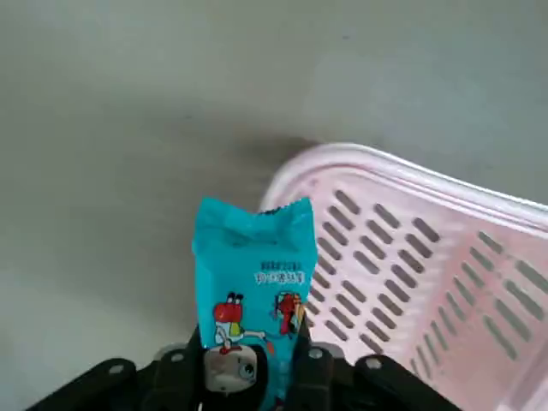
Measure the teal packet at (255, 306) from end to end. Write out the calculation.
Actual size ≈ 6.5 cm
Edge pixels: (255, 214), (255, 392)
Size in the image = 392 - 214 = 178 px
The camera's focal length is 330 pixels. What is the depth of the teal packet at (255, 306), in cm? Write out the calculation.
Depth = focal length · actual size / size in the image = 330 · 6.5 / 178 = 12.1 cm
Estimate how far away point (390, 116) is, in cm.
31.1
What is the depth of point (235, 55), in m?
0.325
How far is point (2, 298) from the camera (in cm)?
47.7
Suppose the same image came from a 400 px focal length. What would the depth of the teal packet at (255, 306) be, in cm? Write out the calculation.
Depth = focal length · actual size / size in the image = 400 · 6.5 / 178 = 14.6 cm
